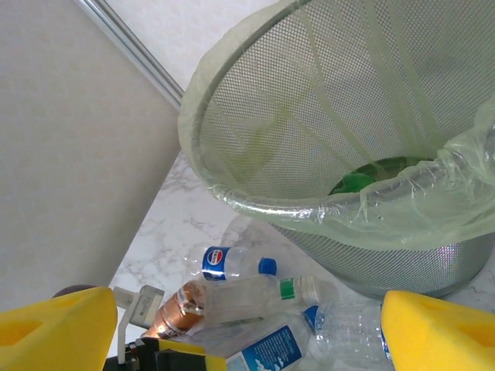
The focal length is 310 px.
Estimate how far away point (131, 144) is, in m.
0.79
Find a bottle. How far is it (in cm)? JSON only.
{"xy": [220, 263], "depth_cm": 47.4}
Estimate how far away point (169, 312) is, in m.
0.47
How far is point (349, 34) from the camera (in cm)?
32.3
